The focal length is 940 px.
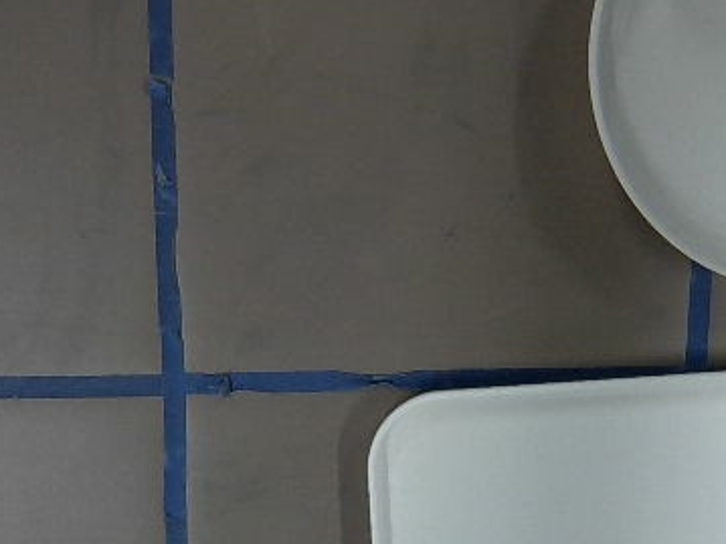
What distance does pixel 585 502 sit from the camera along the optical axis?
43.9cm

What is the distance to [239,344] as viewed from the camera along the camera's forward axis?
41.8 centimetres

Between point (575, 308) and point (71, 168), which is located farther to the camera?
point (575, 308)

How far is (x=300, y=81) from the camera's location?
1.336 feet

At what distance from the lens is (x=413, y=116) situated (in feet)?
1.36

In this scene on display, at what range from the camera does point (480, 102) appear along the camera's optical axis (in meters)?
0.41

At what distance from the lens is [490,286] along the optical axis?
16.74 inches

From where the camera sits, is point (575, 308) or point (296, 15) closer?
point (296, 15)

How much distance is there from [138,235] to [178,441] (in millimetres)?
95

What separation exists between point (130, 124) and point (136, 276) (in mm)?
66

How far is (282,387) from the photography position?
422 millimetres

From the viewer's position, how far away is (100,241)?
1.337ft

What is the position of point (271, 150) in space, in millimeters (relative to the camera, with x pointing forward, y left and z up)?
(410, 40, 53)

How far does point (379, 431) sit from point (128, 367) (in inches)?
4.56

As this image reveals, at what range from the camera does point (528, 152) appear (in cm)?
42.0

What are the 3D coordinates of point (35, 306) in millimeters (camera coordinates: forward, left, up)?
(408, 144, -15)

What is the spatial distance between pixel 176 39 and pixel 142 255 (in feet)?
0.31

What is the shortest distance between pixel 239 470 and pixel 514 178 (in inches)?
7.09

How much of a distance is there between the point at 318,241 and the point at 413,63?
8.7 centimetres

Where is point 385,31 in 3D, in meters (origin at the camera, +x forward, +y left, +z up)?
(0.408, -0.009, 0.103)
